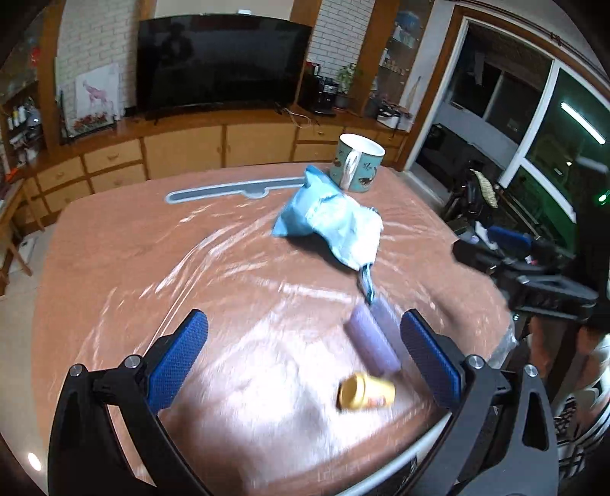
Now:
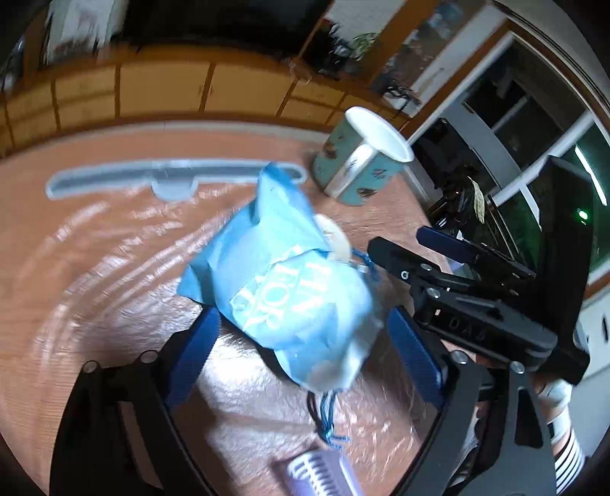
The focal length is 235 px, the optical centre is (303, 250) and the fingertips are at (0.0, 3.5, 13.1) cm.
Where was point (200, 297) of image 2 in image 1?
[286, 232]
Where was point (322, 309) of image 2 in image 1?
[347, 215]
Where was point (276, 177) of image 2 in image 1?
[312, 172]
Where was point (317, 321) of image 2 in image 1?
[346, 221]
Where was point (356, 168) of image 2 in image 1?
[353, 166]
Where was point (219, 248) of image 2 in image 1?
[294, 200]
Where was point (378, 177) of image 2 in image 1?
[367, 169]
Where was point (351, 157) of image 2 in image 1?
[347, 159]
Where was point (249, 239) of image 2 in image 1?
[307, 193]
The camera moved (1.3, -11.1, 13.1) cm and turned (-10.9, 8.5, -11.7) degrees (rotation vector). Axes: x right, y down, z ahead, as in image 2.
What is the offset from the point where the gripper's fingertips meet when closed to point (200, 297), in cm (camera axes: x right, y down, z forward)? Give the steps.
Match in image 1: (286, 232)
Lens distortion: small
Corrected for the turn = (286, 232) rotated by (10.9, -8.5, 11.7) degrees = (258, 178)
Shift in y = 178 − 297 = -119 px
Pixels from centre = 178 − 250 = -72 px
Depth = (focal length × move down − pixels from centre × move ahead) / shift = (235 × (-11.1) − (-72) × 13.1) / (-119) = (-2608.5 − (-943.2)) / (-119) = -1665.3 / (-119) = 14.0 cm
Right of the camera ≈ -6.7 cm
Down from the camera ≈ 3.1 cm
Offset = (right, down, depth) − fingertips = (-6.7, 3.1, 14.0) − (0.0, 3.5, 13.1) = (-6.7, -0.4, 0.9) cm
Between the fingers? no
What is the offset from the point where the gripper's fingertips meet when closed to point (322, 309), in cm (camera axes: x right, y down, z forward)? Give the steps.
Match in image 1: (347, 215)
Lens distortion: small
Corrected for the turn = (347, 215) rotated by (10.9, -8.5, 11.7) degrees = (324, 175)
Shift in y = 175 − 309 = -134 px
Pixels from centre = 175 − 250 = -75 px
Depth = (focal length × move down − pixels from centre × move ahead) / shift = (235 × (-11.1) − (-75) × 13.1) / (-134) = (-2608.5 − (-982.5)) / (-134) = -1626 / (-134) = 12.1 cm
Right of the camera = (x − centre x) × depth / focal length = (322 − 303) × 12.1 / 235 = 1.0 cm
Down from the camera = (y − centre y) × depth / focal length = (309 − 250) × 12.1 / 235 = 3.0 cm
Offset = (right, down, depth) − fingertips = (1.0, 3.0, 12.1) − (0.0, 3.5, 13.1) = (1.0, -0.5, -1.0) cm
Between the fingers? yes
